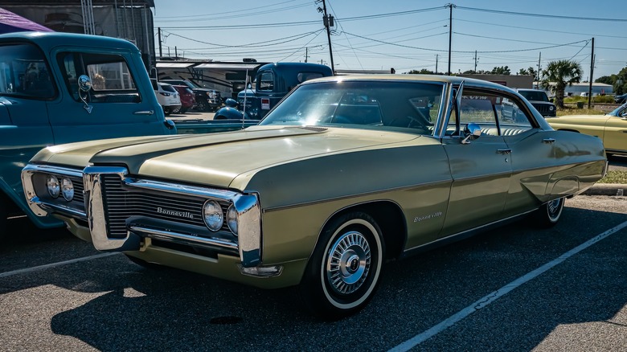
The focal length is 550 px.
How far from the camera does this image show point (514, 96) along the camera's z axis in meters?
4.97

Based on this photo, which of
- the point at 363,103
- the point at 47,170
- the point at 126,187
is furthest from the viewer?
the point at 363,103

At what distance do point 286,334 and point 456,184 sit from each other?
159 cm

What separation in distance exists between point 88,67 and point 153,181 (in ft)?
9.15

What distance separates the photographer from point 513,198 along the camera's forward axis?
176 inches

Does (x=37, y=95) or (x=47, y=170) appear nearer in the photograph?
(x=47, y=170)

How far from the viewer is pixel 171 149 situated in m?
3.20

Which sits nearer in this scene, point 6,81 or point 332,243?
point 332,243

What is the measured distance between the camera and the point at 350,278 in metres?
3.23

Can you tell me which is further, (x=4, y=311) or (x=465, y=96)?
(x=465, y=96)

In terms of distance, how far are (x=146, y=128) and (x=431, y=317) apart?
3.38 metres

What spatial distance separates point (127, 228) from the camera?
9.58 ft

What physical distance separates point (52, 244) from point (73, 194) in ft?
5.52

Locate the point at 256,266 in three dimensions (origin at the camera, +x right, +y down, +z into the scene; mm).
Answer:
(-279, 440, 2654)

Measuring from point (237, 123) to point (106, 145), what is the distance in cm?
305

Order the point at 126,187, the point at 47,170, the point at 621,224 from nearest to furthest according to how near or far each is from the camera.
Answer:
the point at 126,187, the point at 47,170, the point at 621,224

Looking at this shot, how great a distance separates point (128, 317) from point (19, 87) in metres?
2.70

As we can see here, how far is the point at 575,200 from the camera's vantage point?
7.25 metres

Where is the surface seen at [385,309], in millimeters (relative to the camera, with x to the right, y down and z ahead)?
(448, 829, 3400)

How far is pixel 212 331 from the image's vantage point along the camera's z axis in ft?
9.93

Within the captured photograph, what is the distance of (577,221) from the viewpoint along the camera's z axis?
19.6 feet

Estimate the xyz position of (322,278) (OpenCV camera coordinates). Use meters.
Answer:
(0.05, 0.57, 3.01)

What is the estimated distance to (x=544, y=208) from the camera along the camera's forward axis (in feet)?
17.6
